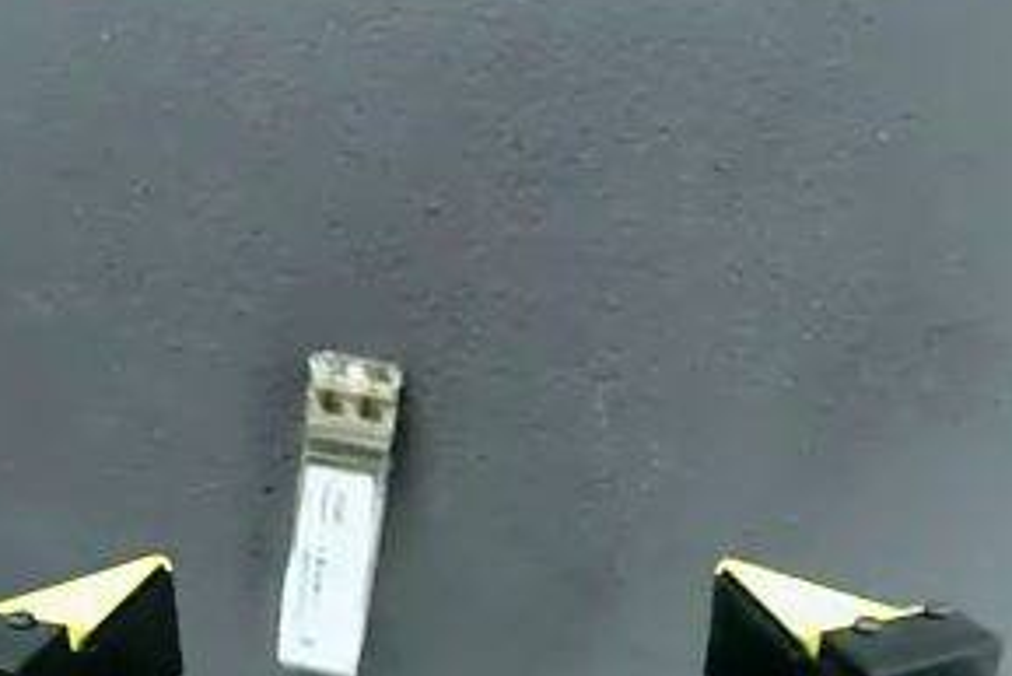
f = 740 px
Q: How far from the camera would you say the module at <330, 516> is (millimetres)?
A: ~115 mm
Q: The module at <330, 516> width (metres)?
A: ~0.014 m
